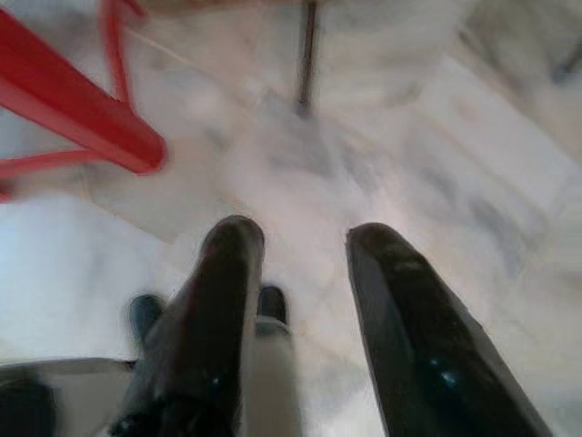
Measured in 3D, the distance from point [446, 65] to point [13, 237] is 34.1 inches.
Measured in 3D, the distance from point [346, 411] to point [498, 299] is 13.1 inches.
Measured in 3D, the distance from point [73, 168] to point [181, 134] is 8.3 inches.
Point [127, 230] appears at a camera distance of 25.5 inches.
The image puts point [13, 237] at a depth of 25.5 inches.
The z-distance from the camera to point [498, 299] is 25.3 inches.
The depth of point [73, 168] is 26.3 inches.
